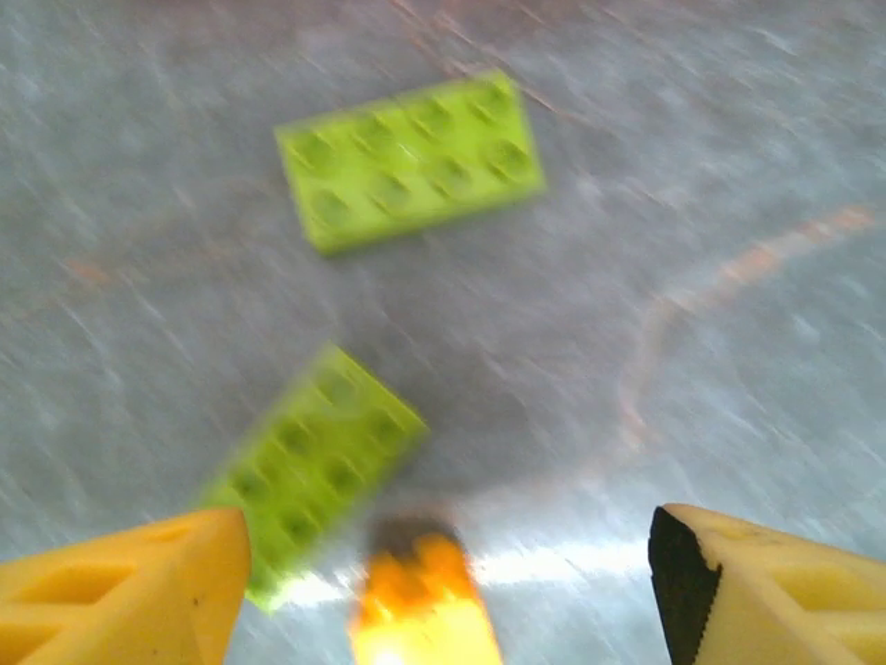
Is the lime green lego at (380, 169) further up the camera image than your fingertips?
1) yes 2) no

1

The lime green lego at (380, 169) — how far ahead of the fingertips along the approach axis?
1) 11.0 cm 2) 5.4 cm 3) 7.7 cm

3

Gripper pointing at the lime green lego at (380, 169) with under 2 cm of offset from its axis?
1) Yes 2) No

2

